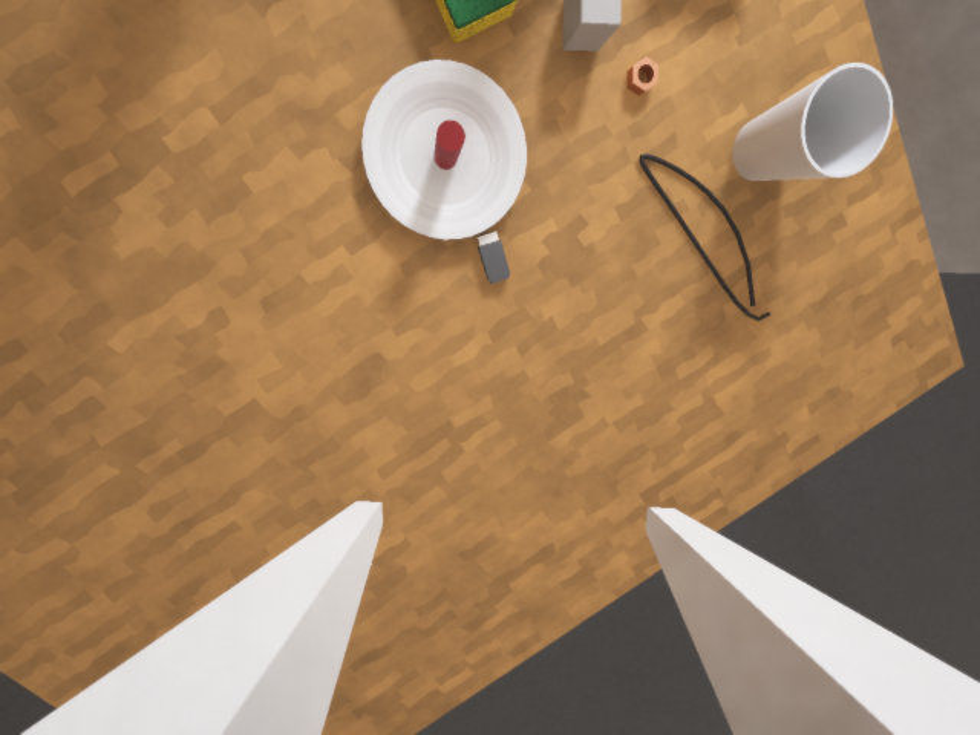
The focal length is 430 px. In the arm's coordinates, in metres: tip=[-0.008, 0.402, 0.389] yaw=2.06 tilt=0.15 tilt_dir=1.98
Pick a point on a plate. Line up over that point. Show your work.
Plate: pixel (411, 149)
Going straight down, the gripper lands at: (444, 323)
Error right in the image ≈ -0.033 m
Error up in the image ≈ 0.167 m
Image right, in the arm's axes = (cos(yaw), sin(yaw)) = (cos(2.06), sin(2.06)) = (-0.470, 0.883)
Image up, in the arm's axes = (-sin(yaw), cos(yaw)) = (-0.883, -0.470)
Move = error right × image right + error up × image up = -0.033 × (-0.470, 0.883) + 0.167 × (-0.883, -0.470) = (-0.132, -0.108) m
Goal = tip + move = (-0.008, 0.402) + (-0.132, -0.108) = (-0.140, 0.294) m
Length of the move = √((-0.132)² + (-0.108)²) = 0.171 m
Lined up already (within 0.02 m)? 0.171 ≥ 0.02, so no
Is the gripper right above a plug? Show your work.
Plug: pixel (493, 258)
Going straight down, the gripper lands at: (444, 323)
Error right in the image ≈ 0.049 m
Error up in the image ≈ 0.069 m
Image right, in the arm's axes = (cos(yaw), sin(yaw)) = (cos(2.06), sin(2.06)) = (-0.470, 0.883)
Image up, in the arm's axes = (-sin(yaw), cos(yaw)) = (-0.883, -0.470)
Move = error right × image right + error up × image up = 0.049 × (-0.470, 0.883) + 0.069 × (-0.883, -0.470) = (-0.084, 0.011) m
Goal = tip + move = (-0.008, 0.402) + (-0.084, 0.011) = (-0.092, 0.413) m
Length of the move = √((-0.084)² + 0.011²) = 0.085 m
Lined up (within 0.02 m)? 0.085 ≥ 0.02, so no
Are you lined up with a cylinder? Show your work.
Cylinder: pixel (449, 144)
Going straight down, the gripper lands at: (444, 323)
Error right in the image ≈ -0.001 m
Error up in the image ≈ 0.156 m
Image right, in the arm's axes = (cos(yaw), sin(yaw)) = (cos(2.06), sin(2.06)) = (-0.470, 0.883)
Image up, in the arm's axes = (-sin(yaw), cos(yaw)) = (-0.883, -0.470)
Move = error right × image right + error up × image up = -0.001 × (-0.470, 0.883) + 0.156 × (-0.883, -0.470) = (-0.137, -0.074) m
Goal = tip + move = (-0.008, 0.402) + (-0.137, -0.074) = (-0.145, 0.328) m
Length of the move = √((-0.137)² + (-0.074)²) = 0.156 m
Lined up (within 0.02 m)? 0.156 ≥ 0.02, so no
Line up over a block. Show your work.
Block: pixel (590, 23)
Going straight down, the gripper lands at: (444, 323)
Error right in the image ≈ 0.120 m
Error up in the image ≈ 0.264 m
Image right, in the arm's axes = (cos(yaw), sin(yaw)) = (cos(2.06), sin(2.06)) = (-0.470, 0.883)
Image up, in the arm's axes = (-sin(yaw), cos(yaw)) = (-0.883, -0.470)
Move = error right × image right + error up × image up = 0.120 × (-0.470, 0.883) + 0.264 × (-0.883, -0.470) = (-0.290, -0.018) m
Goal = tip + move = (-0.008, 0.402) + (-0.290, -0.018) = (-0.298, 0.384) m
Length of the move = √((-0.290)² + (-0.018)²) = 0.291 m
Lined up already (within 0.02 m)? 0.291 ≥ 0.02, so no
